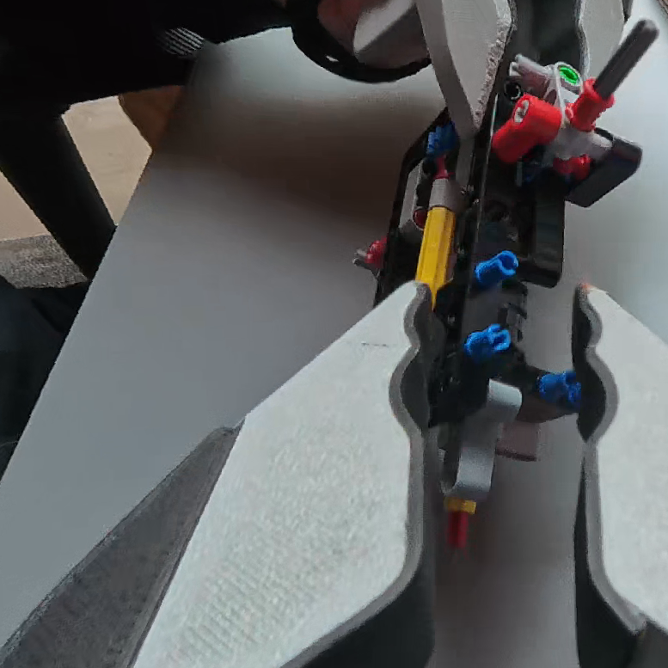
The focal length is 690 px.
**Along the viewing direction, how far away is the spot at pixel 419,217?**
17.9 cm

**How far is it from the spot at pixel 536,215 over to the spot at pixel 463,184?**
2.0 cm

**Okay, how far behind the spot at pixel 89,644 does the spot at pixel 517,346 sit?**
5.9 cm

